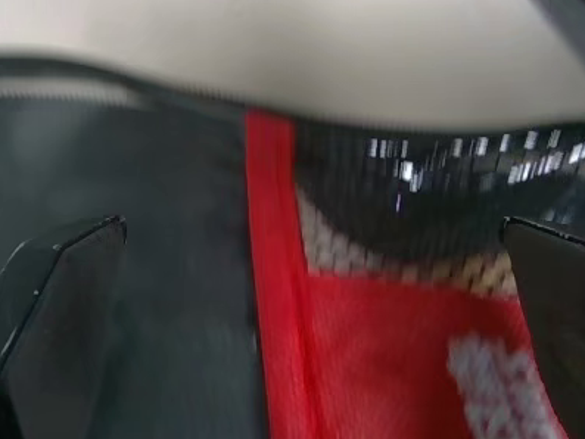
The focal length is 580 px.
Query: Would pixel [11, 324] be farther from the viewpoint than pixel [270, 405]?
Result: No
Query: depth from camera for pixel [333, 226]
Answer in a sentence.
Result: The image puts pixel [333, 226] at a depth of 13.2 centimetres.
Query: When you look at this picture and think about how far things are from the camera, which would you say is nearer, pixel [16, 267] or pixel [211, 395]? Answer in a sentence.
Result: Looking at pixel [16, 267] and pixel [211, 395], what sits nearer the lens is pixel [16, 267].
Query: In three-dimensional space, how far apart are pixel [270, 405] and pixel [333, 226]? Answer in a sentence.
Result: The real-world distance between pixel [270, 405] and pixel [333, 226] is approximately 4.1 centimetres.
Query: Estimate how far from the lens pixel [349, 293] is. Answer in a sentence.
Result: The camera sees pixel [349, 293] at a depth of 12.4 centimetres.
